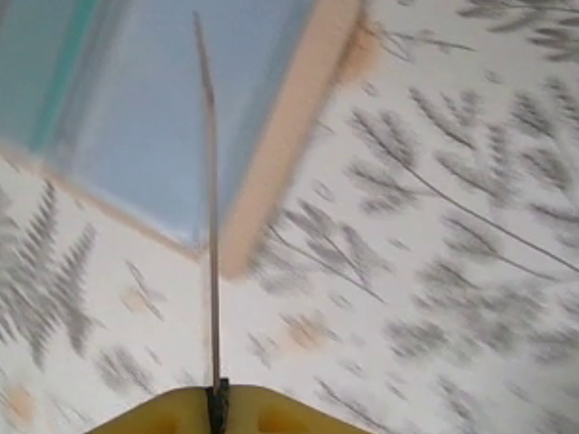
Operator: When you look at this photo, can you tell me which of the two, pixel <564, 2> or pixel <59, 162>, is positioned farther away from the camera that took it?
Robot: Pixel <59, 162>.
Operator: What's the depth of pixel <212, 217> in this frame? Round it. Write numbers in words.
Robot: Twenty-six centimetres.
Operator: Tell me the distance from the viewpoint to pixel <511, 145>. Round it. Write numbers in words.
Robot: Twenty-four centimetres.
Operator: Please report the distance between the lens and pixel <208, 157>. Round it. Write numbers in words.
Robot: Twenty-five centimetres.
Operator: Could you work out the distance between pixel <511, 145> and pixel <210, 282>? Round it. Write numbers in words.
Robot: Eleven centimetres.
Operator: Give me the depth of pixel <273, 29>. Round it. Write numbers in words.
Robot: Twenty-four centimetres.
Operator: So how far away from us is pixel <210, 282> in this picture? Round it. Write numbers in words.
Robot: Twenty-six centimetres.
